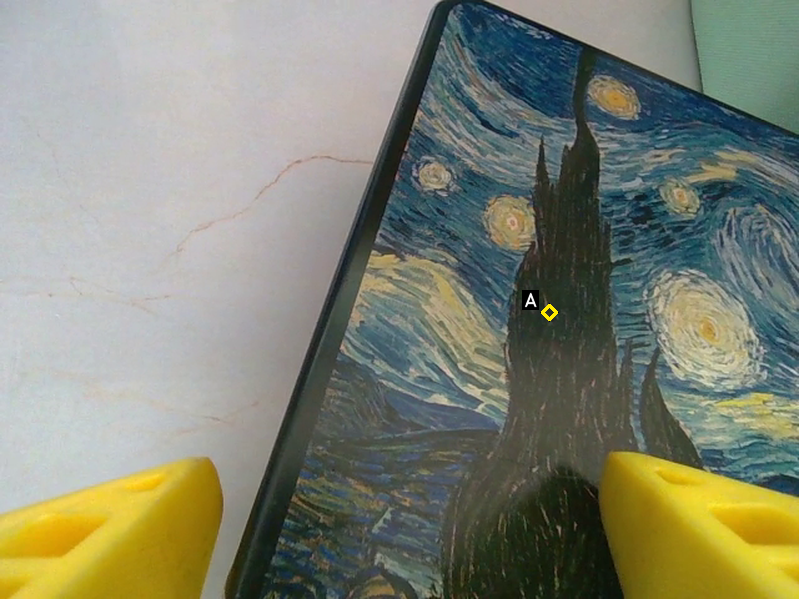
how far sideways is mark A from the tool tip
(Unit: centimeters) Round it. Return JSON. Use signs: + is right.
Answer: {"right_cm": 3}
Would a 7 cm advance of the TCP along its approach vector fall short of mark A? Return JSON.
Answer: {"value": false}
